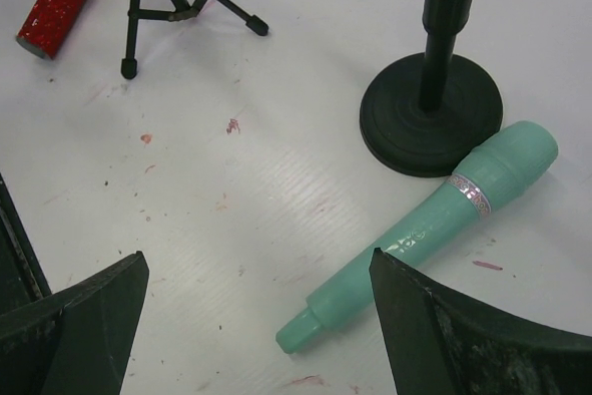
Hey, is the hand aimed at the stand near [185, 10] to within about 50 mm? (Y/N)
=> N
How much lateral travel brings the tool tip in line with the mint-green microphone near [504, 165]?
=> Right 159 mm
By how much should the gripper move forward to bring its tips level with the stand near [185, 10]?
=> 336 mm
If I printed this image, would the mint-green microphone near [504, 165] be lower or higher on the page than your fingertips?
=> Higher
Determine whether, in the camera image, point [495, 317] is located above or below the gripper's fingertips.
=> Below
